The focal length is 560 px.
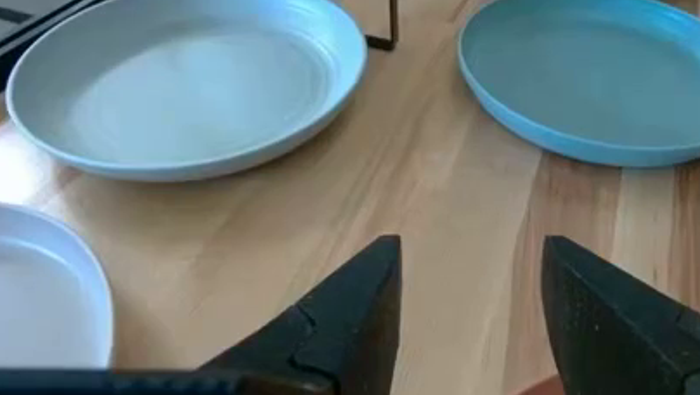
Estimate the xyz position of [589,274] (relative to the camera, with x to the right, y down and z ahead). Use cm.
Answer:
(3.7, 1.2, 8.3)

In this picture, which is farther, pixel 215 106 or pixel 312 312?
pixel 215 106

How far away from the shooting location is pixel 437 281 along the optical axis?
0.247m

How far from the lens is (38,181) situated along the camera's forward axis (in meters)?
0.308

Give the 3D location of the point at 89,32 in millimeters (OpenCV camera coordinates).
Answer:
(-163, -105, 372)

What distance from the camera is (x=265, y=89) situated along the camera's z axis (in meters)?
0.351

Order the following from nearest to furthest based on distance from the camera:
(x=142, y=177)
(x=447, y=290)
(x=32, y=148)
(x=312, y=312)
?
(x=312, y=312)
(x=447, y=290)
(x=142, y=177)
(x=32, y=148)

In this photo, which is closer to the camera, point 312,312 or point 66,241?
point 312,312

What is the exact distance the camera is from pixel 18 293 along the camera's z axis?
0.257 metres

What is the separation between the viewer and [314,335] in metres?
0.068

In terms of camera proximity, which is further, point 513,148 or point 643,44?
point 643,44

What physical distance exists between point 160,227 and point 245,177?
1.87 inches

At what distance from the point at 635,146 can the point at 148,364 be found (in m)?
0.242

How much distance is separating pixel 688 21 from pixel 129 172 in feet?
1.196

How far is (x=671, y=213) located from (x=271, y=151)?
0.202 meters

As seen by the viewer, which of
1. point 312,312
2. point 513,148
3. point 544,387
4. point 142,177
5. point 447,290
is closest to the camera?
point 312,312

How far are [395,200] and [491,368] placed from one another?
98 millimetres

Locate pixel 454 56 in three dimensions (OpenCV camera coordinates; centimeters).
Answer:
(7.1, -9.6, 37.2)

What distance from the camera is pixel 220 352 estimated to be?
0.233m

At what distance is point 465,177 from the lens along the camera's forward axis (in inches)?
11.44

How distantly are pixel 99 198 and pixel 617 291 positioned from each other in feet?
0.895

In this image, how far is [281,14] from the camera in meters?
0.388

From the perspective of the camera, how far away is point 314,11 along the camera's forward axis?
0.374 m
